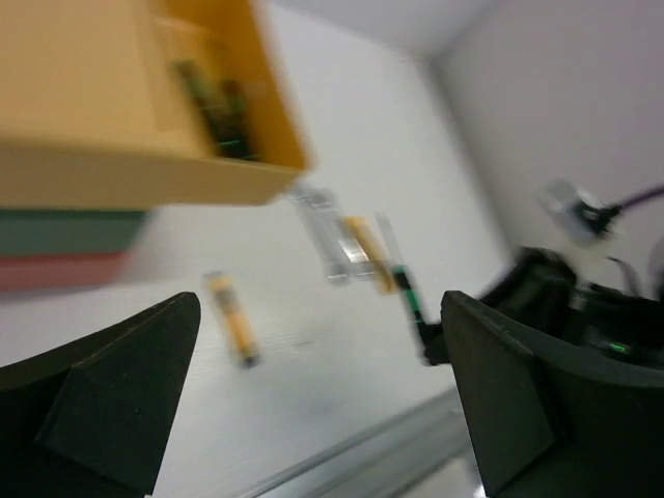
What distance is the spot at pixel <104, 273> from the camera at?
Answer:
324 millimeters
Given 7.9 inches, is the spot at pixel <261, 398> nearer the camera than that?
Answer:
Nope
